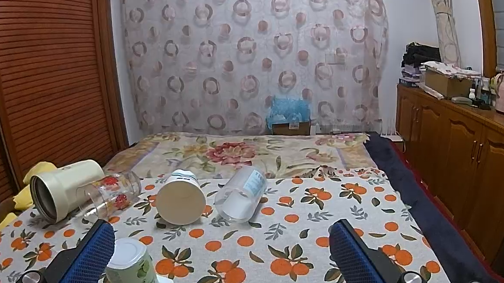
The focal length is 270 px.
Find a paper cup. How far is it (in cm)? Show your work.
Pixel: (181, 201)
Opposite edges: (163, 184), (201, 214)
Span in the image = √((201 − 163)² + (214 − 184)²) = 48 px
Physical span ≈ 6.9 cm
Distance = focal length × physical span ÷ span in the image = 270 × 6.9 ÷ 48 = 38.8 cm
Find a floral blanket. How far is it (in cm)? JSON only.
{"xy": [205, 155], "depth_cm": 138.5}
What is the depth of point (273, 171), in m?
1.141
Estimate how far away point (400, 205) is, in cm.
34.1
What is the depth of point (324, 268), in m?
0.265
